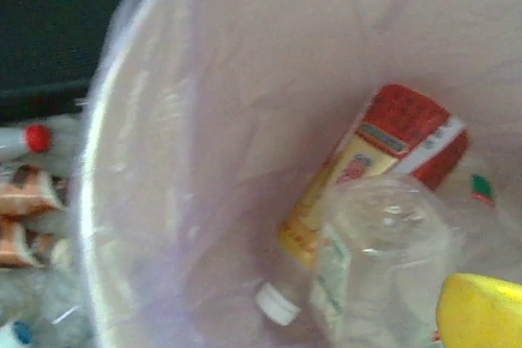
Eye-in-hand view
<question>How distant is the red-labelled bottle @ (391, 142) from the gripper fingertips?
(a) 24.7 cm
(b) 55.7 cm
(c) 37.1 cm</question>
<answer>(a) 24.7 cm</answer>
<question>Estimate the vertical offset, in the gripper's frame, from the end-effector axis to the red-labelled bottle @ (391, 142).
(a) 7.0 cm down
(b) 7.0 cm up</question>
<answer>(a) 7.0 cm down</answer>
